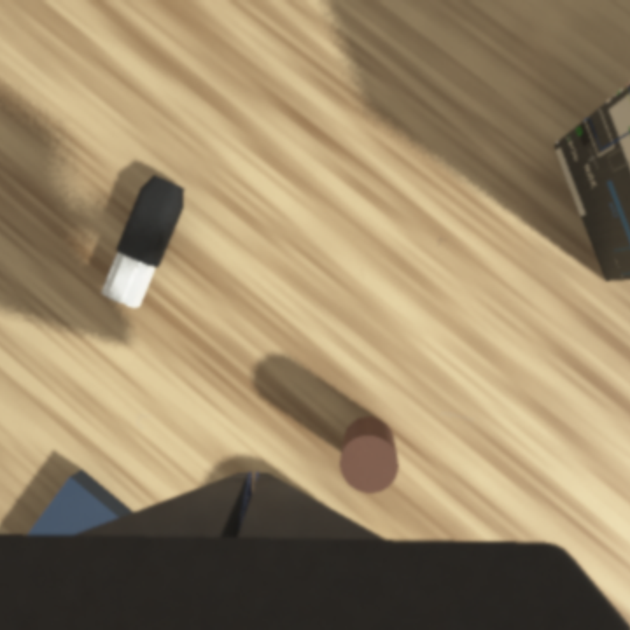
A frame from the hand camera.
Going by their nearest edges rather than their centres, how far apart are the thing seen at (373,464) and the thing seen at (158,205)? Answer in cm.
8.2 cm
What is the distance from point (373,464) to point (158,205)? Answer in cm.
10.5 cm
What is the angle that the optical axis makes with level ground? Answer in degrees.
85°
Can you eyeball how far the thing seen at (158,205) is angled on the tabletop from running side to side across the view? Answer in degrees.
66°
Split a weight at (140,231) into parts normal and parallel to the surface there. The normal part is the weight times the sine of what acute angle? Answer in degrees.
89°
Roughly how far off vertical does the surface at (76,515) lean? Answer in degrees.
90°
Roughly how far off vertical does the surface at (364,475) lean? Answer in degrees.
90°
